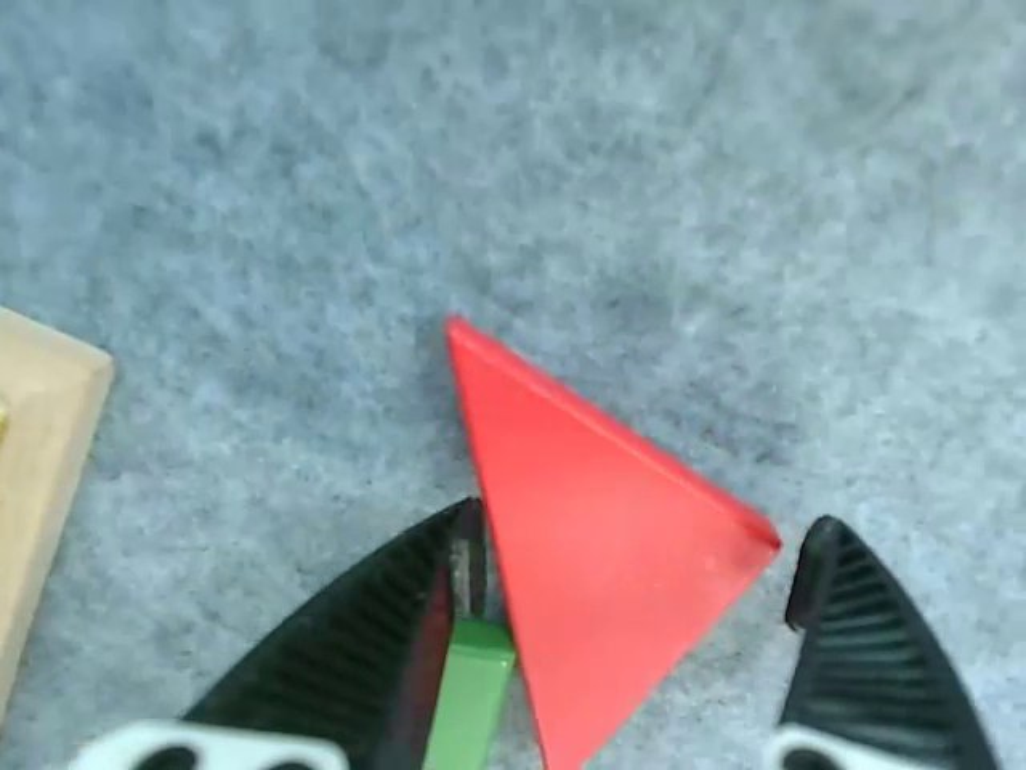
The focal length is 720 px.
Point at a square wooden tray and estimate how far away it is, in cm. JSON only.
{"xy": [55, 377], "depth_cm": 11.0}
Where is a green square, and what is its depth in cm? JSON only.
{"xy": [483, 656], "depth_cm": 12.6}
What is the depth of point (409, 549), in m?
0.106
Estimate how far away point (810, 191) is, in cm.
11.2
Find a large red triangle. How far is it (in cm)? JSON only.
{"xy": [626, 554], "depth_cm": 11.9}
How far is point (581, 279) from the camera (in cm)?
11.5
